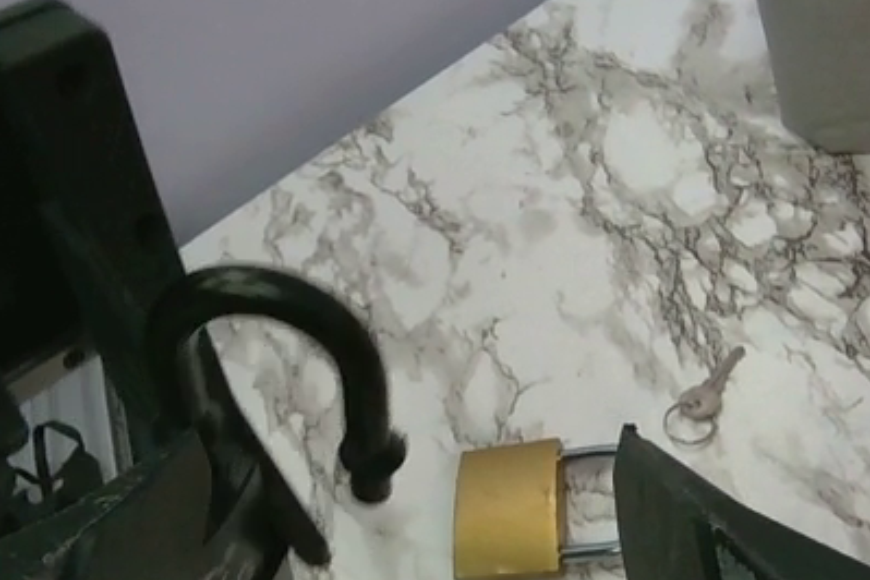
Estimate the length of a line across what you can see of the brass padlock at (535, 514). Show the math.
Physical size ≈ 6.4 cm
Opposite edges: (532, 444), (538, 577)
Size in pixels = √((538 − 532)² + (577 − 444)²) = 133 px
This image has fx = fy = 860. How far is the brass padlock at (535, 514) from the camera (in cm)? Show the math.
Distance = focal length × physical size / size in pixels = 860 × 6.4 / 133 = 41.4 cm
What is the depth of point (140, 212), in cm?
17.4
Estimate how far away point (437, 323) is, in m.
0.502
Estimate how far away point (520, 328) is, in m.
0.475
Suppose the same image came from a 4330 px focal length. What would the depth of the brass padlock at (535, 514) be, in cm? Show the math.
Distance = focal length × physical size / size in pixels = 4330 × 6.4 / 133 = 208.4 cm
